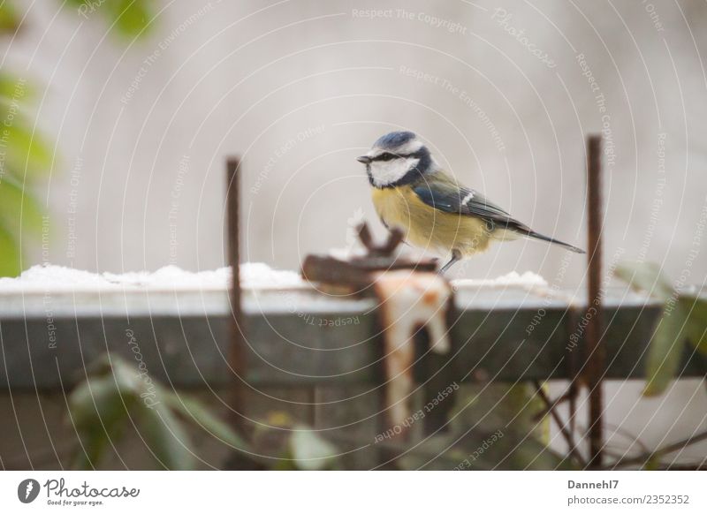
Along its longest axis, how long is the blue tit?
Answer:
Around 5 in
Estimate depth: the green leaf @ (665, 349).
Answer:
Around 17 in
